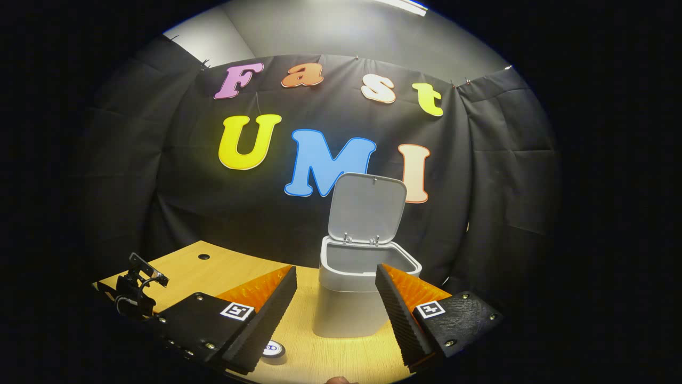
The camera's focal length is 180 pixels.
depth at the bin near <349, 314>:
27 centimeters
farther from viewpoint pixel <437, 228> vs pixel <215, 175>:
pixel <437, 228>
nearest to cam (pixel <381, 175>|pixel <403, 301>):
pixel <403, 301>
the bin near <349, 314> to pixel <381, 175> dist:
60 centimeters
pixel <401, 163> depth:
71 centimeters
